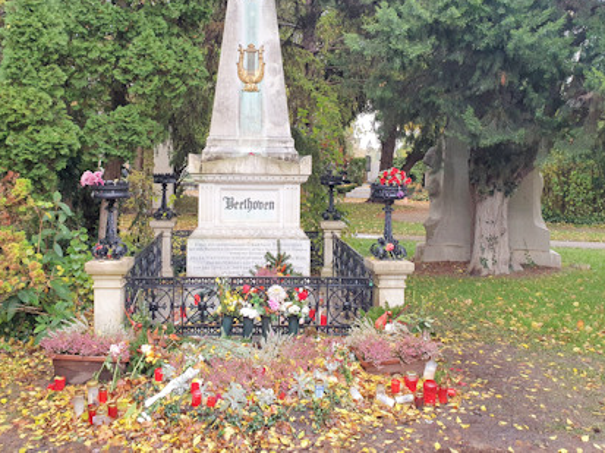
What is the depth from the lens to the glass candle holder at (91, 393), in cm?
433.2
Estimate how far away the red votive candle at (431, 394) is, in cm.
432.8
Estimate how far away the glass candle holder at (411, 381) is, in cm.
439.5
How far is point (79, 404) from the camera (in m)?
4.102
